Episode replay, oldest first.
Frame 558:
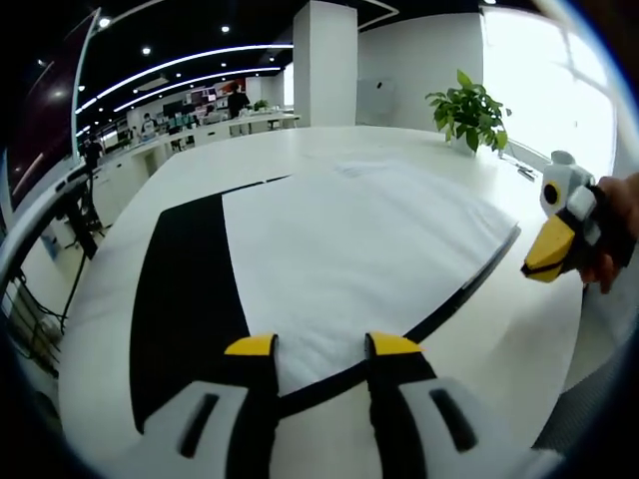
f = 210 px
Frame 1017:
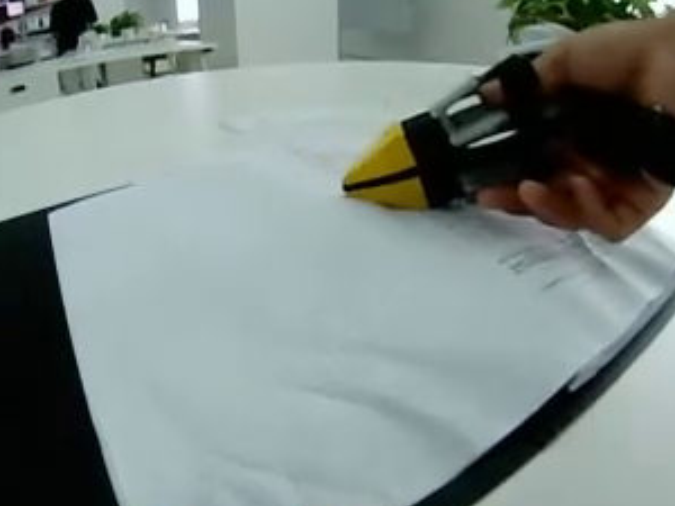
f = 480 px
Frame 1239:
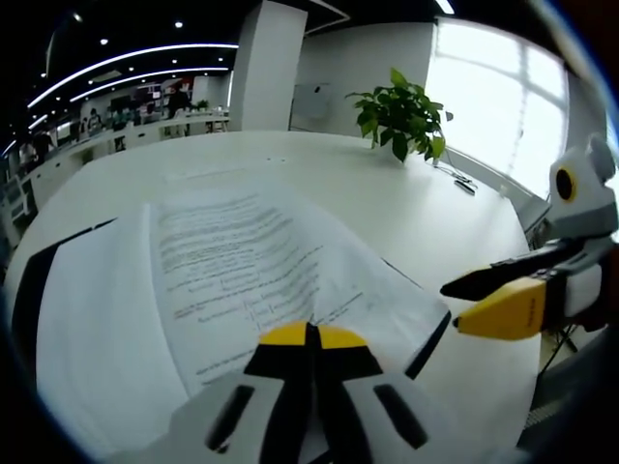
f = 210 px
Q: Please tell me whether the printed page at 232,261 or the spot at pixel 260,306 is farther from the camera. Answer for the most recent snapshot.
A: the printed page at 232,261
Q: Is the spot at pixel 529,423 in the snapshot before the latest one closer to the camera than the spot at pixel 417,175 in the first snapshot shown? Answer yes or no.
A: yes
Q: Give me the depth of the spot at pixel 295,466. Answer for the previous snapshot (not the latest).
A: 13.2 cm
